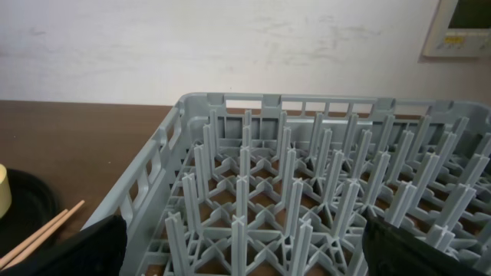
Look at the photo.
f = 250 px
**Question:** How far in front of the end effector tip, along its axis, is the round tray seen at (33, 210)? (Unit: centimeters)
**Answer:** 17.5 cm

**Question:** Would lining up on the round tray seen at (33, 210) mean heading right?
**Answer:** no

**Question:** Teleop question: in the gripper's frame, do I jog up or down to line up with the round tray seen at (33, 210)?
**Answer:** down

